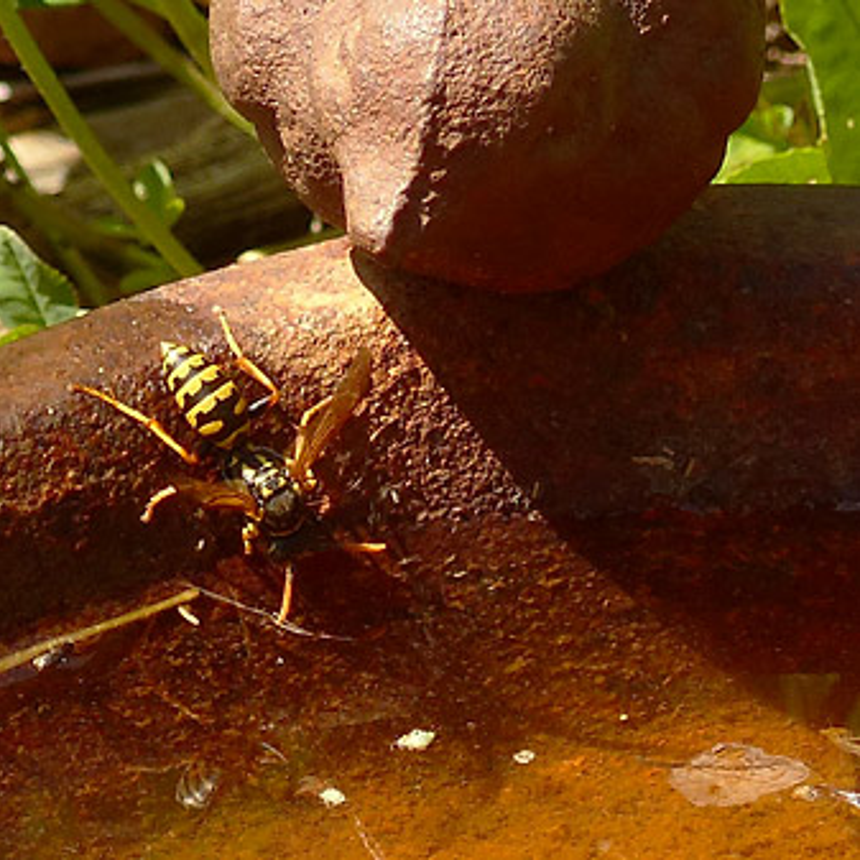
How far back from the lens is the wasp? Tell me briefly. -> The wasp sits 0.160 meters from the camera.
